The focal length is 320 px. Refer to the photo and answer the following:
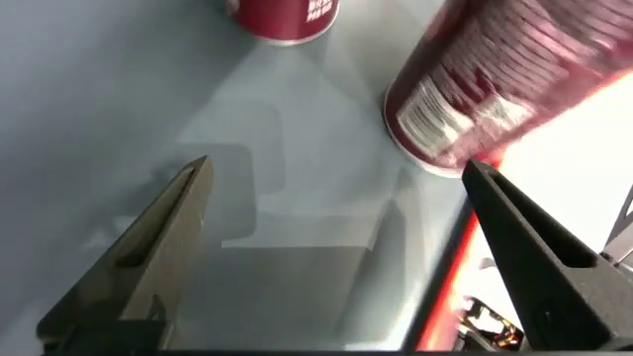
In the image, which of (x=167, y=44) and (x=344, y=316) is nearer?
(x=344, y=316)

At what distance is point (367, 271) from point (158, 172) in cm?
10.6

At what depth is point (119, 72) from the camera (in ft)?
0.540

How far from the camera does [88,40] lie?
0.555ft

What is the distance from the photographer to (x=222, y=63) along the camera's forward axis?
0.172m

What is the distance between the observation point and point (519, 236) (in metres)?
0.092

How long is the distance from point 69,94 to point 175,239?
12.3 centimetres

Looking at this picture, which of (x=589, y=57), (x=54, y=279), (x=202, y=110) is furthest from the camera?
(x=202, y=110)

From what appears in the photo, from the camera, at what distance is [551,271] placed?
0.080 m

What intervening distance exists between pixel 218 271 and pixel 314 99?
0.097 meters

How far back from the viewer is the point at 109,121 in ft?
0.511

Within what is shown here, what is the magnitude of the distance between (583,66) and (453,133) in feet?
0.165

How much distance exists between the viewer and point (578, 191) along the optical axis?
0.577 feet

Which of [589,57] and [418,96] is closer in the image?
[589,57]

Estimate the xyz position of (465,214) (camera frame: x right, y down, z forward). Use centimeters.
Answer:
(7.3, 1.4, 15.8)

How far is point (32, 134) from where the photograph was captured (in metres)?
0.150

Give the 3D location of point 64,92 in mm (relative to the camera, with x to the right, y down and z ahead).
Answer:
(-125, -46, 158)

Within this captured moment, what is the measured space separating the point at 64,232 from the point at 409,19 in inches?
8.33

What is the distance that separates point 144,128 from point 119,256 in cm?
9.7

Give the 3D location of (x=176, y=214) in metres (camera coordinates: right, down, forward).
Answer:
(-0.040, 0.008, 0.092)

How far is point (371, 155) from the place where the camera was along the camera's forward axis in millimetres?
163

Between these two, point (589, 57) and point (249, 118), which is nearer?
point (589, 57)

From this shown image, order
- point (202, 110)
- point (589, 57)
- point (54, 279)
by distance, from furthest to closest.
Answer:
point (202, 110), point (54, 279), point (589, 57)
